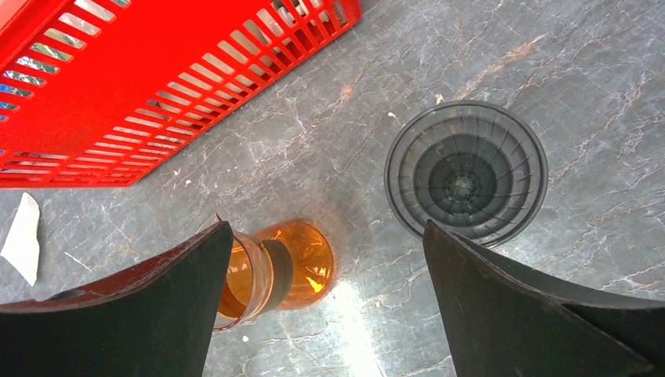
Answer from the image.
Work out how far pixel <347, 121> is from the camera's viewpoint.
356 millimetres
Camera-to-pixel <390, 243> range?
325 millimetres
What distance is pixel <140, 42> from the camera at?
251 millimetres
Please verify whether the lens is less than 200 millimetres from pixel <304, 352>. Write 1 for yes and 0 for no.
0
distance camera pixel <401, 144>
252 millimetres
Find the depth of pixel <376, 206>.
334 millimetres
I need the actual distance from pixel <146, 201> to pixel <140, 42>, not the on-screen one.
261 millimetres
How distant is pixel <390, 243> from pixel <401, 144>?
112 millimetres
